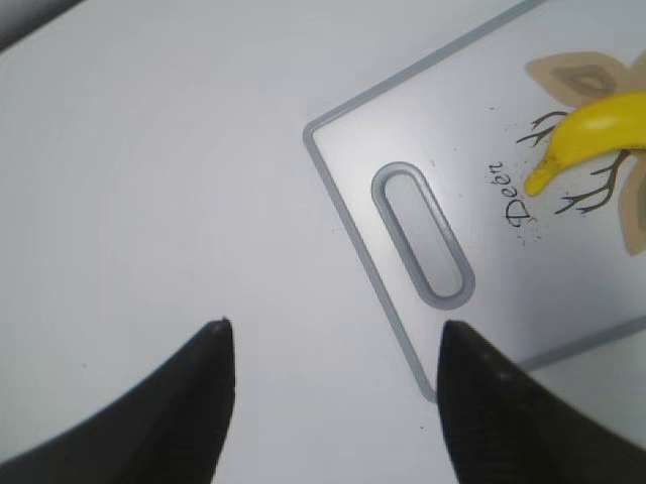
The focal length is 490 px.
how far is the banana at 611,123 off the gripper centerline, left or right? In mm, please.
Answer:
161 mm to the right, roughly.
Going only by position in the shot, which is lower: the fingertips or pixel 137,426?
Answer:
Pixel 137,426 is lower in the shot.
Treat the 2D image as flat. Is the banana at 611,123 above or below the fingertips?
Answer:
The banana at 611,123 appears above the fingertips in the 2D image.
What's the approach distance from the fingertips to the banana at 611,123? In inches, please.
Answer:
About 7.5 in, forward only.
